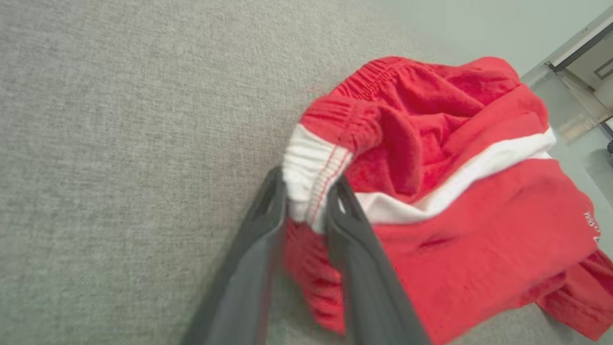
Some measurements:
What's the distance to the garment @ (x=463, y=194) from the camera position (centimetres)? 14.4 cm.
